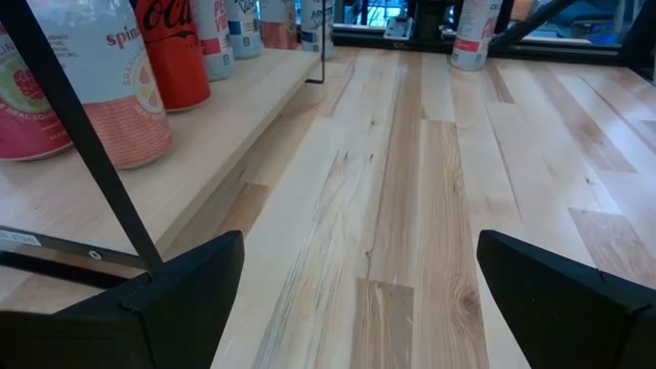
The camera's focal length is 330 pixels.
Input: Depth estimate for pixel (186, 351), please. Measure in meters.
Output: Close to 0.073 meters.
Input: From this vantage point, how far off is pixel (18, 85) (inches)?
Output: Maybe 8.6 inches.
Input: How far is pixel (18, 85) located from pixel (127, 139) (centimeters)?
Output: Looks like 7.1 centimeters.
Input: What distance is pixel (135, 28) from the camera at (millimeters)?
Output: I'd say 224 millimeters.
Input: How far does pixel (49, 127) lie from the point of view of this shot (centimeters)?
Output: Pixel (49, 127) sits about 24.3 centimeters away.
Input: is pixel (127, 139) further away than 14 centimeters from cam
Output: Yes.
